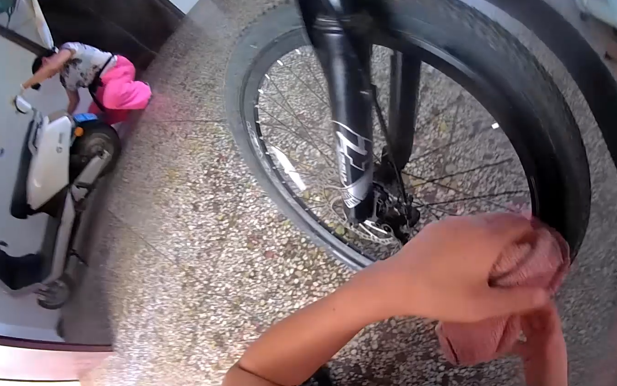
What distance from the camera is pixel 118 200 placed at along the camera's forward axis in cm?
143.7

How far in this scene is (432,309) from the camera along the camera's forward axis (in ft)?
0.533

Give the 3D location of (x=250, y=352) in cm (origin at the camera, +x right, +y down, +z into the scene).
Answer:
(-6.3, 16.2, 25.6)

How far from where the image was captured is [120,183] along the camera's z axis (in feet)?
4.804

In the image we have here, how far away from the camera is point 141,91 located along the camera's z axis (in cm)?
161.9

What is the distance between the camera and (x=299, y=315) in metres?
0.244

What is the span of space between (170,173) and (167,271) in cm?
46.1

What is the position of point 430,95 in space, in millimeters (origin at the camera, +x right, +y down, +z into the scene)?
(355, -305, 758)

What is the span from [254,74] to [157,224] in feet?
3.315

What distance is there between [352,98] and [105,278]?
1634mm

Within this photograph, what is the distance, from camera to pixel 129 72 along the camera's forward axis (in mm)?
1487

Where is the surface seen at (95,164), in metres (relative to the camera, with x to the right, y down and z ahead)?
(-1.418, -0.256, 1.496)

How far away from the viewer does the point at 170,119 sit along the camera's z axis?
1.408 metres

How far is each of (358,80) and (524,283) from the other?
193mm

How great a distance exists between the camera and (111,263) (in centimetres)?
128.3

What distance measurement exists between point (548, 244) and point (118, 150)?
6.701ft

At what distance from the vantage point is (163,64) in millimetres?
1813
